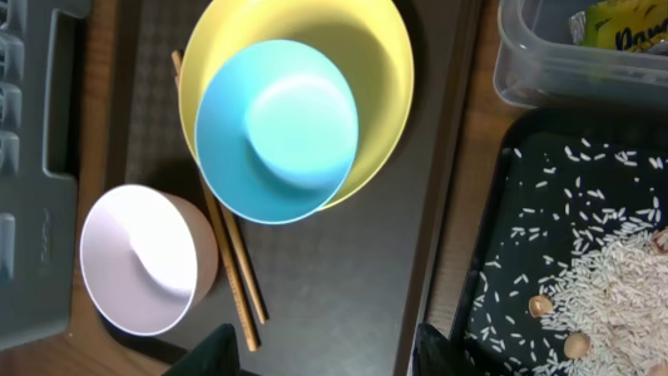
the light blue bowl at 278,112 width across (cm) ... 11.4
